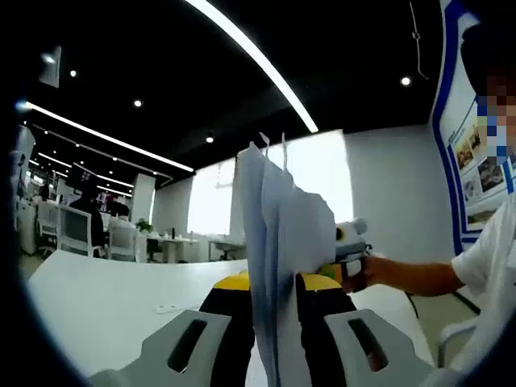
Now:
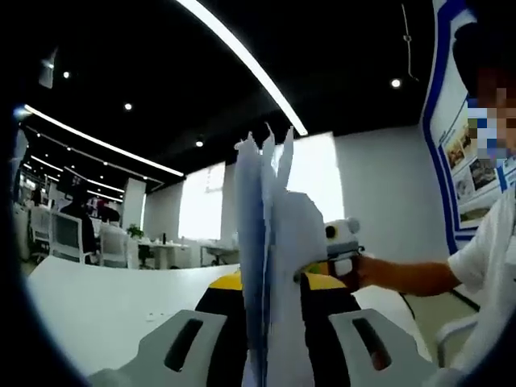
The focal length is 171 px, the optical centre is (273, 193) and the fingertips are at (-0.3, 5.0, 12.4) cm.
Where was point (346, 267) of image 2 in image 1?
[355, 267]
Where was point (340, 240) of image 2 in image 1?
[346, 242]
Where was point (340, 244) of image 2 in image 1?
[346, 246]
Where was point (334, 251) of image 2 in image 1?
[343, 253]
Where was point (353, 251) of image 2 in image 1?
[361, 252]
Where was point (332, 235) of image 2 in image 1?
[339, 237]
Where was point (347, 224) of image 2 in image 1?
[354, 226]
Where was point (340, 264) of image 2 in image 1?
[351, 265]
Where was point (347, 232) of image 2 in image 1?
[353, 234]
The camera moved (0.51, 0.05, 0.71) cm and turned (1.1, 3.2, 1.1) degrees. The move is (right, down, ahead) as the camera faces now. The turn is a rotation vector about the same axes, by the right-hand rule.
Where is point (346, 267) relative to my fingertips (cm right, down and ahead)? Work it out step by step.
Same point in image 1: (355, 267)
Lens distortion: too large to triangulate
Depth ≈ 21.4 cm
Right of the camera ≈ 10.5 cm
Down from the camera ≈ 10.6 cm
Offset = (right, down, depth) - fingertips = (10.5, 10.6, 21.4) - (-0.3, 5.0, 12.4) = (10.8, 5.6, 9.0) cm
Between the fingers? no
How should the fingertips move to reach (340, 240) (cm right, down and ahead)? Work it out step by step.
Same point in image 1: (346, 242)
Lens distortion: small
Without the rotation = (346, 242) rotated by (-1.1, -3.2, -1.1) degrees = (336, 243)
Disparity in x = 336 - 340 = -4 px, too small to triangulate
Depth ≈ 28.3 cm
Right of the camera ≈ 12.1 cm
Down from the camera ≈ 8.4 cm
Offset = (right, down, depth) - fingertips = (12.1, 8.4, 28.3) - (-0.3, 5.0, 12.4) = (12.4, 3.4, 15.9) cm
Between the fingers? no
